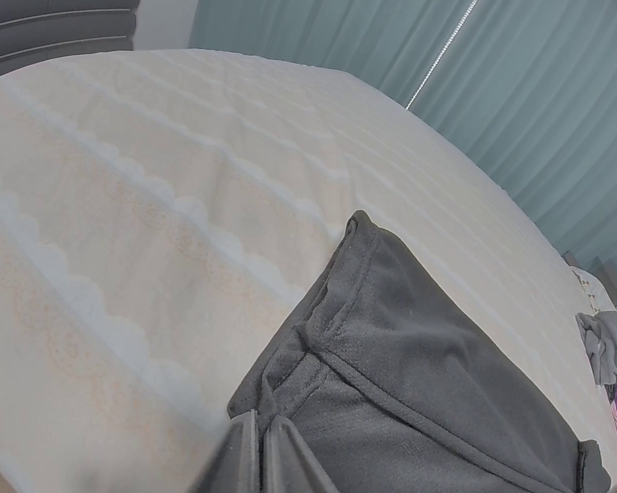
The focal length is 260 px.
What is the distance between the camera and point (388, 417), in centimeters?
~11.0 cm.
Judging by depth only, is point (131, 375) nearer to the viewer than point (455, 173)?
Yes.
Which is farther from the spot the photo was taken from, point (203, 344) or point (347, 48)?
Point (347, 48).
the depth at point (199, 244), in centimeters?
~13.5 cm.
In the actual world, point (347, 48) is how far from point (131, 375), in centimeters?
~190.5 cm.
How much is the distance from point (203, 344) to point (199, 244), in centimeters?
~5.7 cm.
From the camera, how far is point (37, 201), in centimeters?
~10.0 cm.
